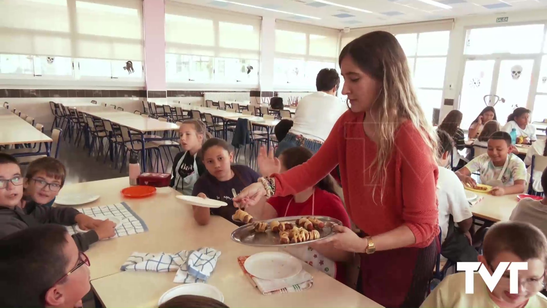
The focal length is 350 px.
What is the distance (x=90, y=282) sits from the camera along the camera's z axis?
115 centimetres

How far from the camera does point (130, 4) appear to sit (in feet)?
29.0

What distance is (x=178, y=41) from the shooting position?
9773 mm

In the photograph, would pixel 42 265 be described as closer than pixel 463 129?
Yes

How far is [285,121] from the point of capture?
12.0ft

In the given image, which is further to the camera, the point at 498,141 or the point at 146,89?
the point at 146,89

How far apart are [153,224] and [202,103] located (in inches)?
355

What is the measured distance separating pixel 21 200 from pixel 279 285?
1.37 meters

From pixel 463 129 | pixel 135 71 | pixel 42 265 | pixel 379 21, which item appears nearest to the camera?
pixel 42 265

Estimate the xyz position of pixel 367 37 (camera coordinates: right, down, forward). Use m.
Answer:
(0.29, -0.36, 1.08)

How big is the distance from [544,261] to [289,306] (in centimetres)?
78

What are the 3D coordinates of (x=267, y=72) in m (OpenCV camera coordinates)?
(-0.21, -2.71, 11.66)

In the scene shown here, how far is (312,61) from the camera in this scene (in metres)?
13.0

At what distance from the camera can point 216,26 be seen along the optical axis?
10414mm

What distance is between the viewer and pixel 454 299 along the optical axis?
110 cm

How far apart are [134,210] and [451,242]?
173 cm

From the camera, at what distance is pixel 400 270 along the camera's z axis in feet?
4.04

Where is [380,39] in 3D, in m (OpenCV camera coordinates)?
(0.32, -0.35, 1.06)

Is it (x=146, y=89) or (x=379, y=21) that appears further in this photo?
(x=379, y=21)

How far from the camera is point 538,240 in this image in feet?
3.48

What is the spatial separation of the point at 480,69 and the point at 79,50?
10428mm

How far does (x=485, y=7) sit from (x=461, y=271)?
9428 millimetres

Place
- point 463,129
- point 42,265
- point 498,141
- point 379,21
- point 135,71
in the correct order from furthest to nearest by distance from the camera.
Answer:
point 379,21 → point 135,71 → point 463,129 → point 498,141 → point 42,265
